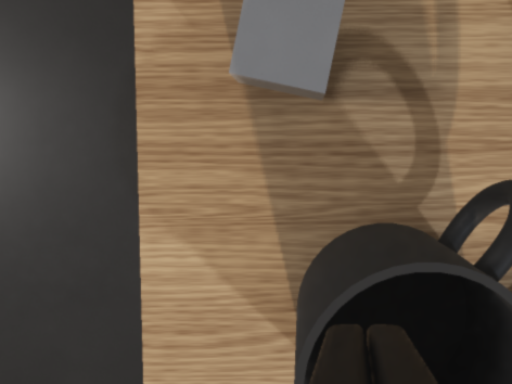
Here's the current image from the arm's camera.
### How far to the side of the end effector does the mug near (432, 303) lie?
Right: 44 mm

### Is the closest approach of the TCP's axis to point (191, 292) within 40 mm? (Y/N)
N

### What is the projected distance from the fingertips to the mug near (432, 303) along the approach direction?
158 mm

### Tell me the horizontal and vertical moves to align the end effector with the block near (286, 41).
Left: 22 mm, then up: 50 mm

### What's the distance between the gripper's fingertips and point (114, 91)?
209 mm

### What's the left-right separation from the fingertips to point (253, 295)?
Left: 41 mm

